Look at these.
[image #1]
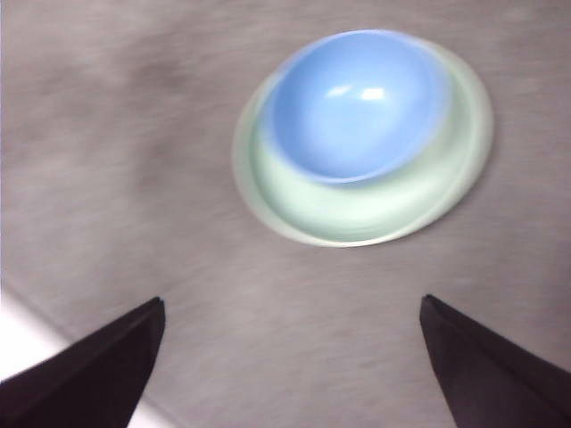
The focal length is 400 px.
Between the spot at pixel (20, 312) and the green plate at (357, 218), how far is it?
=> Around 32.4 centimeters.
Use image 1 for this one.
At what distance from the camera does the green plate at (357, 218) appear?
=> The depth is 32.9 centimeters.
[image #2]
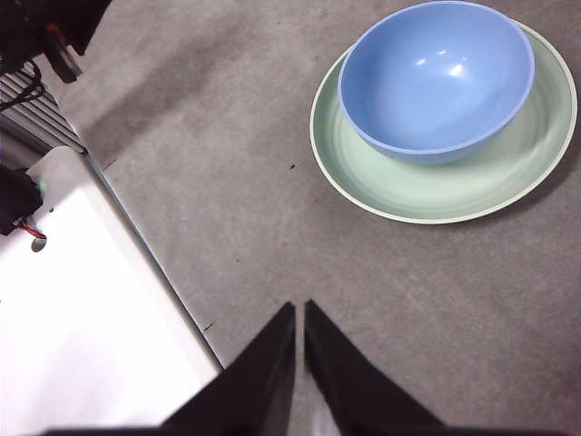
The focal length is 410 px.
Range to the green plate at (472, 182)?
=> It's about 30.9 centimeters away.
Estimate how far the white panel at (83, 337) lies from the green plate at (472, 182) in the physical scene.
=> 35.7 centimeters or so.
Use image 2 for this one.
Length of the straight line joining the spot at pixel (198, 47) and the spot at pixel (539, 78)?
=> It comes to 35.0 centimeters.
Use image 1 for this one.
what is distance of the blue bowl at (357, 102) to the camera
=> Maybe 37.2 centimeters.
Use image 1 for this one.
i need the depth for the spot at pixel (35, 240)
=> Its depth is about 40.6 centimeters.
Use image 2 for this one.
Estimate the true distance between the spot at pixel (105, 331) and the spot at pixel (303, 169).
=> The distance is about 22.8 centimeters.
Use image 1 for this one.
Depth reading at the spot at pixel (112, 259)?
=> The camera is 37.6 centimeters from the spot at pixel (112, 259).
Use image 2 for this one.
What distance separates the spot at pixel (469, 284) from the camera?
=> Its depth is about 29.2 centimeters.
